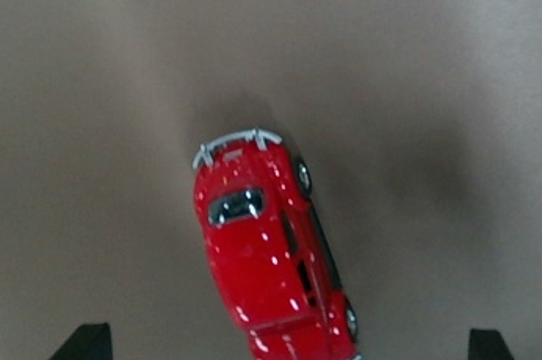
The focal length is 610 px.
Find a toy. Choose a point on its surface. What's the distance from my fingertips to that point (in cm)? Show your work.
Where the fingertips would meet: at (296, 343), depth ≈ 16.4 cm
Toy: at (274, 252), depth ≈ 22.6 cm
Ahead = object depth − fingertip depth = 22.6 − 16.4 = 6.2 cm
Right of the fingertips ≈ -1.2 cm
Down from the fingertips ≈ -1.1 cm
Total distance = √(ahead² + right² + down²) = √(6.2² + (-1.2)² + (-1.1)²) = 6.4 cm
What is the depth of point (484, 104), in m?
0.246
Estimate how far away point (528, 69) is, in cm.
24.1
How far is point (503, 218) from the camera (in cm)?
25.5
